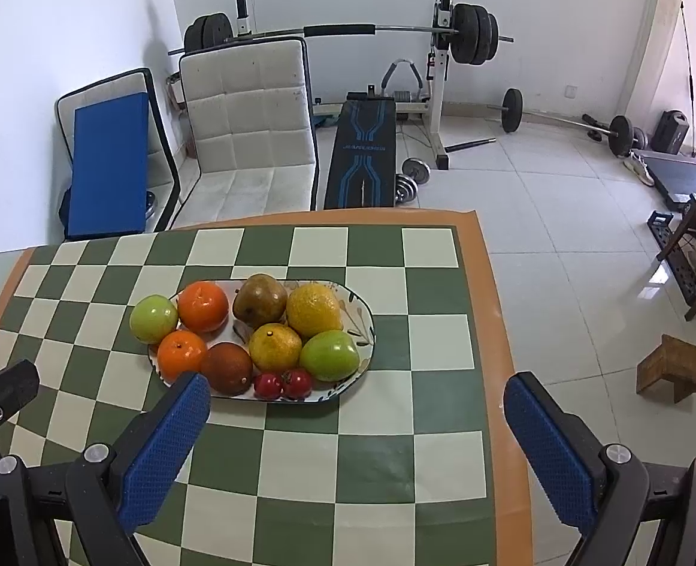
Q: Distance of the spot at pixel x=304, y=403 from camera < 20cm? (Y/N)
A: N
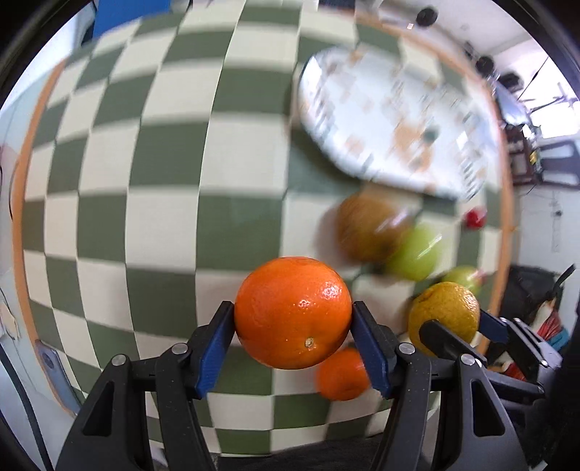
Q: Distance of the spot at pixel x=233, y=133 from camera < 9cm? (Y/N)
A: N
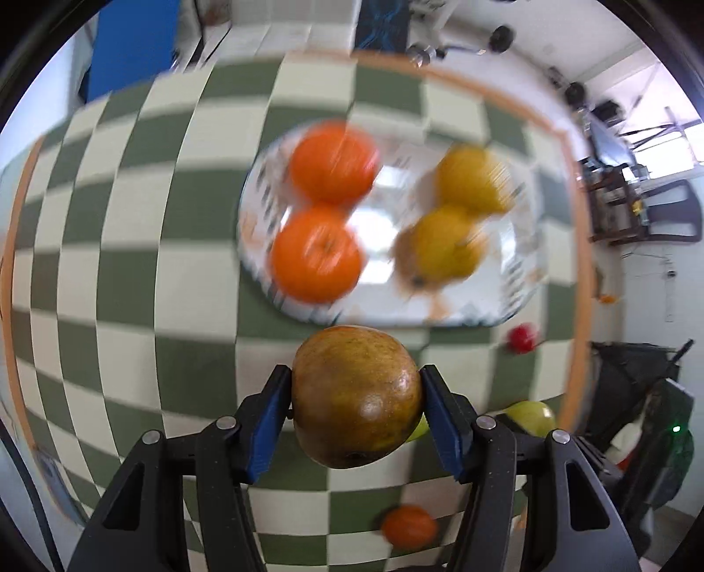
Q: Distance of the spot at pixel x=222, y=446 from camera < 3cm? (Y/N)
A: N
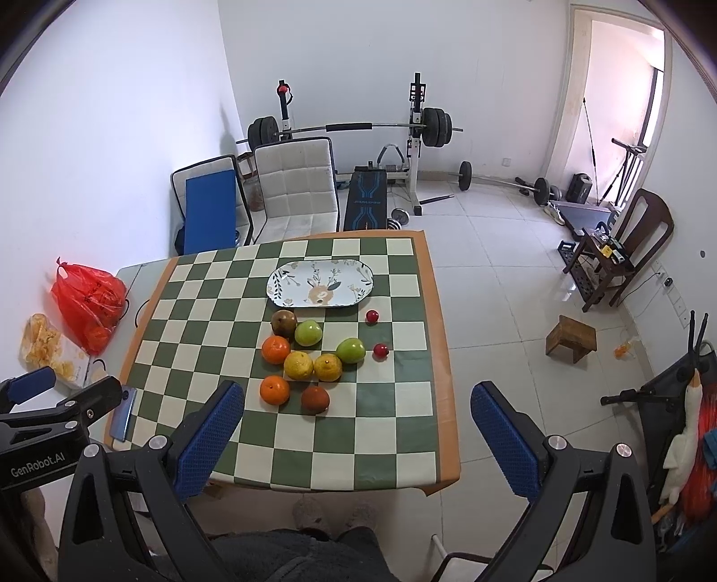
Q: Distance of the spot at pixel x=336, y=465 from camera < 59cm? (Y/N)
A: Y
